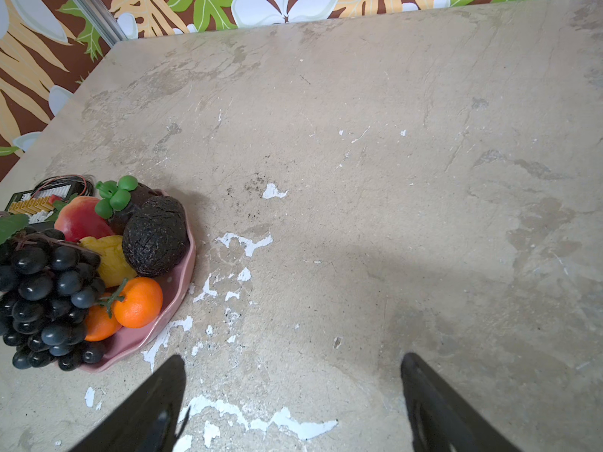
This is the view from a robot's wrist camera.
Q1. how far between the scalloped bowl at pixel x=179, y=282 and the bumpy avocado at pixel x=154, y=241
[A] 45 mm [B] 98 mm
A1. [A]

Q2. how far between the table at pixel x=359, y=117 and the point at x=153, y=76
[A] 933 mm [B] 430 mm
A2. [B]

Q3. how far between the point at x=32, y=233 and the point at x=395, y=284
[A] 159 mm [B] 83 mm [C] 305 mm
A3. [C]

Q4. how far between the point at x=112, y=56 and the point at x=237, y=431
[A] 756 mm [B] 508 mm [C] 1124 mm [D] 1671 mm
A4. [A]

